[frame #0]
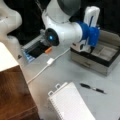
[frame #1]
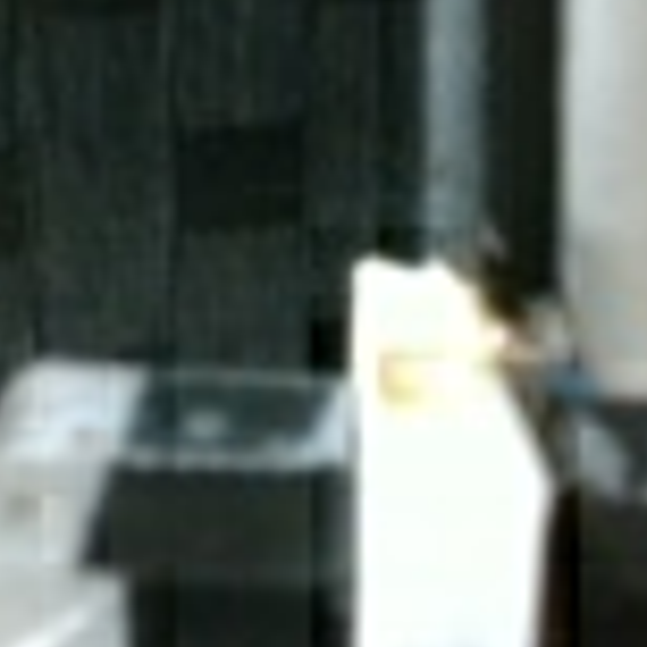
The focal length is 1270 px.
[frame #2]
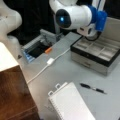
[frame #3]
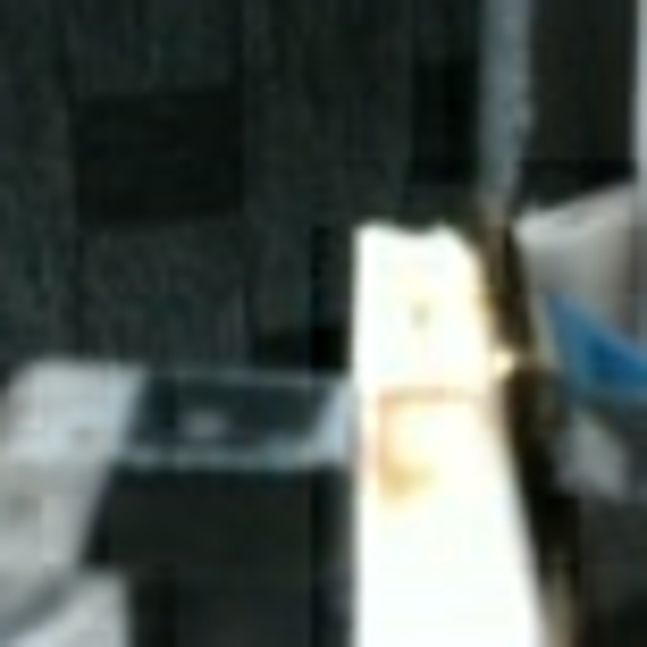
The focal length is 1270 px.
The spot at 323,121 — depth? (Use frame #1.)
It's about 334 mm away.
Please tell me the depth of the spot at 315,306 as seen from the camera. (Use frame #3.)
293 mm, roughly.
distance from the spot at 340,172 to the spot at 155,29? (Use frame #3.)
Roughly 51 mm in a straight line.
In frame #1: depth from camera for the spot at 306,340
Somewhere near 360 mm.
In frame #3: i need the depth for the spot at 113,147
I'd estimate 260 mm.
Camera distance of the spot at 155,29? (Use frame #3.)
It's about 252 mm away.
